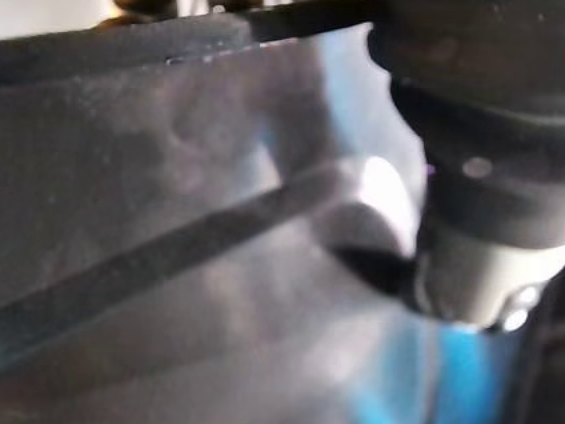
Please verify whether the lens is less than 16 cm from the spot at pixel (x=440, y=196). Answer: Yes
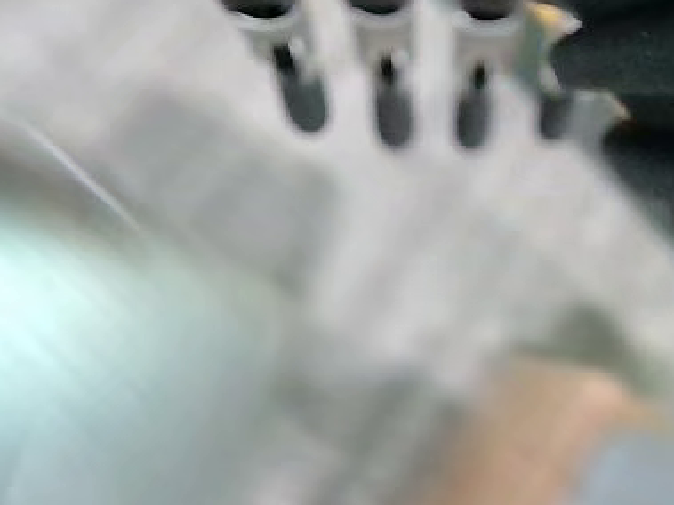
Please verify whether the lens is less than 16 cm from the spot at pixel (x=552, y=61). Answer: Yes
